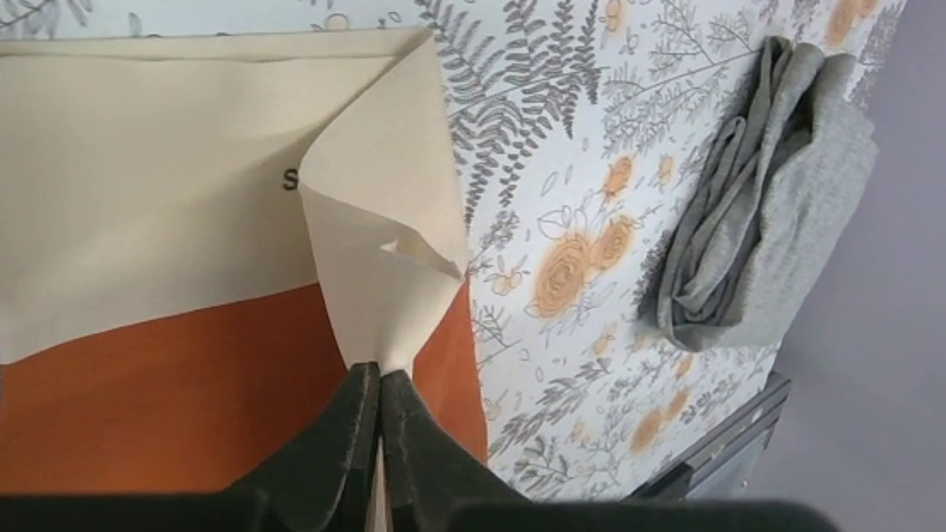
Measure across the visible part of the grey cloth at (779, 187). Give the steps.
Actual span ≈ 16.7 cm
Edge pixels: (711, 347), (835, 57)
Apparent span = √((835 − 711)² + (347 − 57)²) = 315 px
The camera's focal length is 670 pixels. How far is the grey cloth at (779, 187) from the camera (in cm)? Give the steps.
Depth = focal length × actual span ÷ apparent span = 670 × 16.7 ÷ 315 = 35.5 cm
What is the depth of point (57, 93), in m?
0.158
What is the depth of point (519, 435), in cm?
37.3
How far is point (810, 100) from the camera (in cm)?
36.1
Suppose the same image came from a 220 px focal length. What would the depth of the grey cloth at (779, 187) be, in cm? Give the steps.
Depth = focal length × actual span ÷ apparent span = 220 × 16.7 ÷ 315 = 11.7 cm
